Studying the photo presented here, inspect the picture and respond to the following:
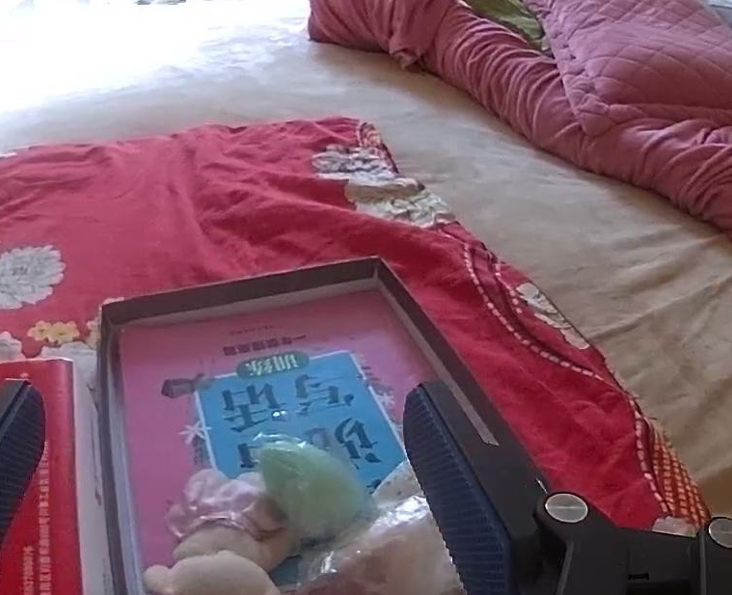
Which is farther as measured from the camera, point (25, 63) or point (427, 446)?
point (25, 63)

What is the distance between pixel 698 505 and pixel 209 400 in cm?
33.1

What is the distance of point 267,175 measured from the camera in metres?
0.635

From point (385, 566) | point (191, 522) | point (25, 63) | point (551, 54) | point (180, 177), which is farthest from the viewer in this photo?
point (25, 63)

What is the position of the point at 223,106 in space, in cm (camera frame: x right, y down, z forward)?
(-21.2, -29.0, 85.5)

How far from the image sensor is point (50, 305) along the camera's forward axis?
0.450 metres

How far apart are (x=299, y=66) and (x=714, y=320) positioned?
0.850 meters

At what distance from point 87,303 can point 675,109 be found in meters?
0.729

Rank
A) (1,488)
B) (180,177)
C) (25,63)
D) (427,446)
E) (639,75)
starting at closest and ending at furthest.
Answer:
(1,488) → (427,446) → (180,177) → (639,75) → (25,63)

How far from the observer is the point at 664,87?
2.280 ft

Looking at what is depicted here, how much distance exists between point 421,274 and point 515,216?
6.75 inches

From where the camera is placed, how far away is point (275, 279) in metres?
0.457

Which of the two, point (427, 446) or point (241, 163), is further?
point (241, 163)

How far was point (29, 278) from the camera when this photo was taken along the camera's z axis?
483 millimetres

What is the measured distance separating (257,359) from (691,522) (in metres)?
0.318

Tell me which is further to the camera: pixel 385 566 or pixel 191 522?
pixel 191 522

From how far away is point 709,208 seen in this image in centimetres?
60.1

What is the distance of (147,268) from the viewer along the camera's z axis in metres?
0.504

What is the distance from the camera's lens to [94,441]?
0.960 feet

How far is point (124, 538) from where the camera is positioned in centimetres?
29.1

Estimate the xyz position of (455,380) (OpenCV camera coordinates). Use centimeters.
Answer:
(6.1, 5.5, 39.5)

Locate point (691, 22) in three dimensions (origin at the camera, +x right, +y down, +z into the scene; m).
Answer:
(0.584, -0.431, 0.831)

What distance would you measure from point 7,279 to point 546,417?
0.470 metres
